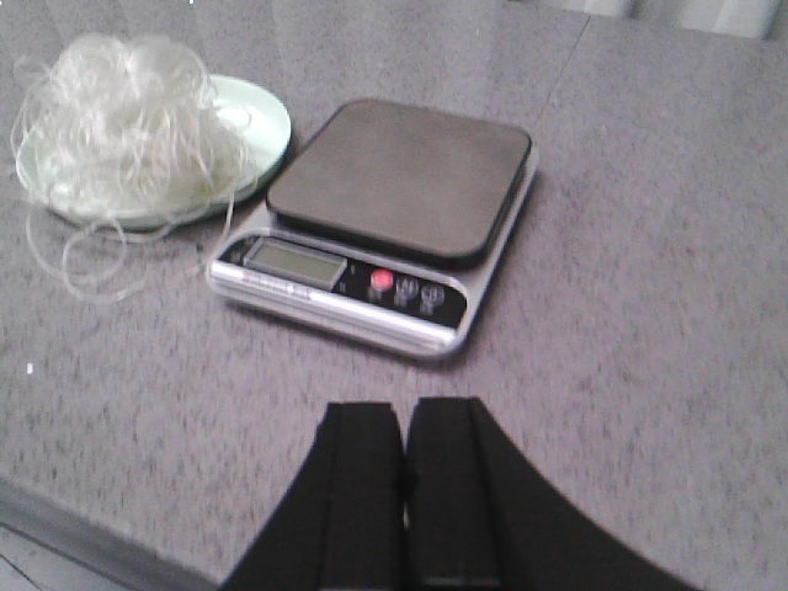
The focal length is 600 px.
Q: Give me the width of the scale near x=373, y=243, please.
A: 14.2 cm.
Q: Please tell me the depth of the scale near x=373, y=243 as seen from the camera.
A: 34.0 cm.
